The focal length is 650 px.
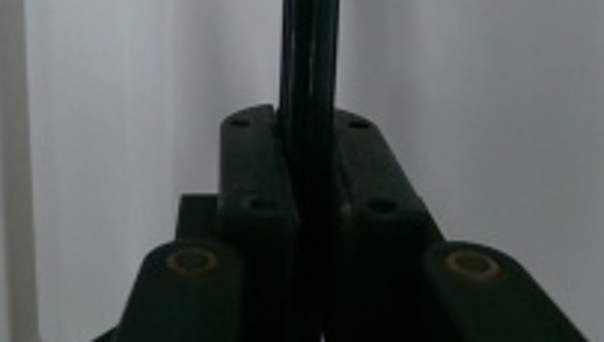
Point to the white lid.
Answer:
(519, 52)

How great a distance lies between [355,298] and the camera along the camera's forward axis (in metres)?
0.08

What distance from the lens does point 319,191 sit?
0.296 feet

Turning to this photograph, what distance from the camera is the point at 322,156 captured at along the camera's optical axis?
0.295 feet

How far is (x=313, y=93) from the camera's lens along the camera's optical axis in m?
0.09

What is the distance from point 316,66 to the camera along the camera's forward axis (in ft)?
0.28

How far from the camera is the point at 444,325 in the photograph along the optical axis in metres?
0.07

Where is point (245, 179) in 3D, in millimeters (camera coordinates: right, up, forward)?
(-8, -1, 84)

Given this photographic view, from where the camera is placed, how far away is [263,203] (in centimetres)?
8.0

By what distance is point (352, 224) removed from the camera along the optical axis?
0.08 m
